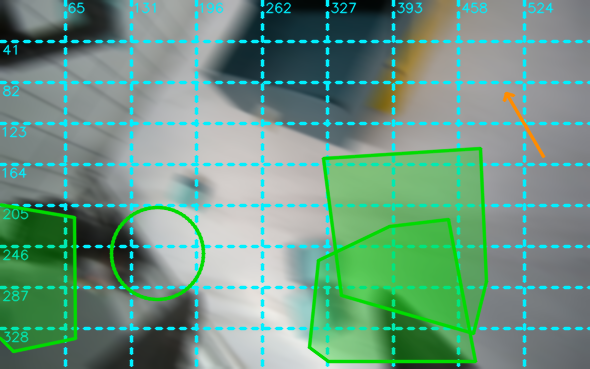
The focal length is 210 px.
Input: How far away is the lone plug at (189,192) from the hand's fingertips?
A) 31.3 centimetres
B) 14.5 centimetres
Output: A)
